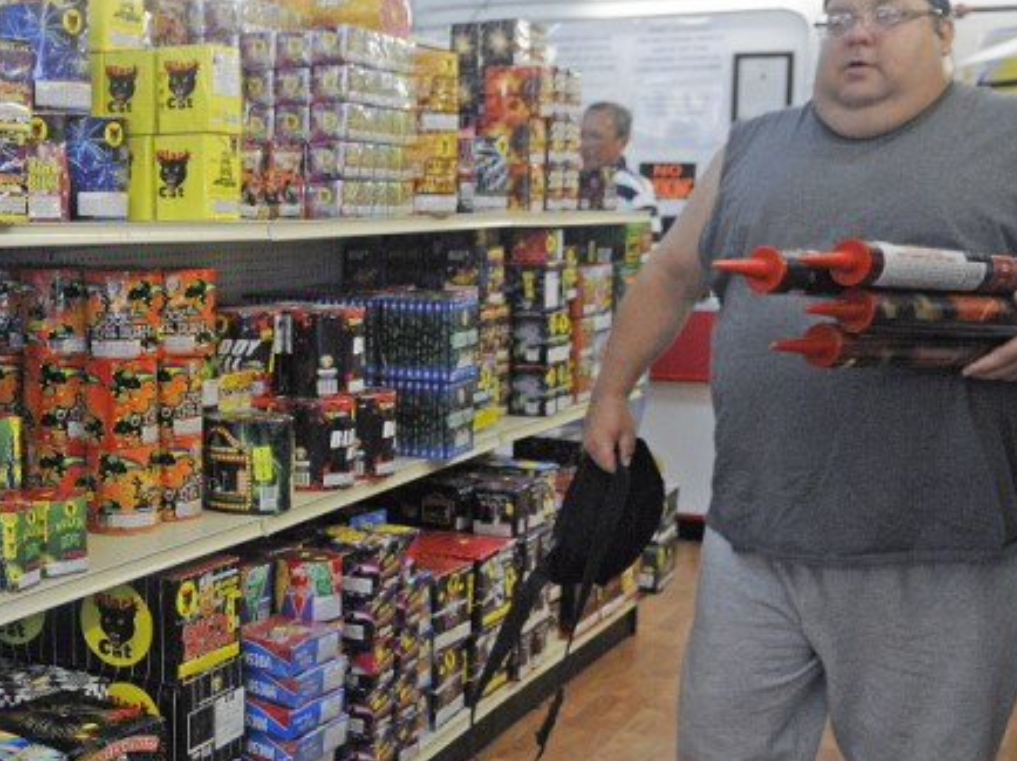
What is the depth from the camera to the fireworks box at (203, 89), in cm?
297.7
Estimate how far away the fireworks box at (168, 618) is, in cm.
302.5
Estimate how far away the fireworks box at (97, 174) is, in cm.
280.7
